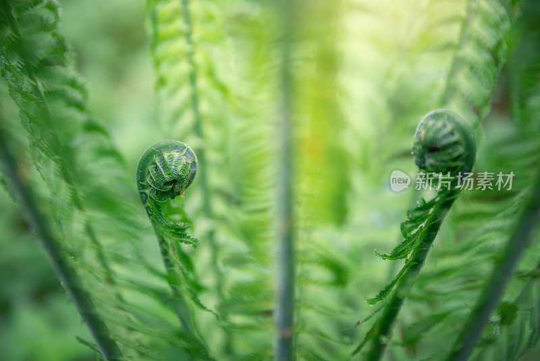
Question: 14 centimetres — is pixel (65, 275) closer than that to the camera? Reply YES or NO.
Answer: NO.

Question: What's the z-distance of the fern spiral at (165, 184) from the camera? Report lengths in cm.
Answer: In this image, the depth of the fern spiral at (165, 184) is roughly 28.0 centimetres.

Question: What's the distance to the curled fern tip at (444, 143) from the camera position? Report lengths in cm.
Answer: From the lens, the curled fern tip at (444, 143) is about 26.5 centimetres away.

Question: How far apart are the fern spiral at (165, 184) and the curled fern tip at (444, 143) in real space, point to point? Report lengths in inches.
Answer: The segment joining the fern spiral at (165, 184) and the curled fern tip at (444, 143) has a length of 4.9 inches.

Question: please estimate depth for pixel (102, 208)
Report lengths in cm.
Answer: From where the picture was taken, pixel (102, 208) is about 41.4 centimetres away.

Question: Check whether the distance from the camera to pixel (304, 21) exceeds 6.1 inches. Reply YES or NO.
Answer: YES.

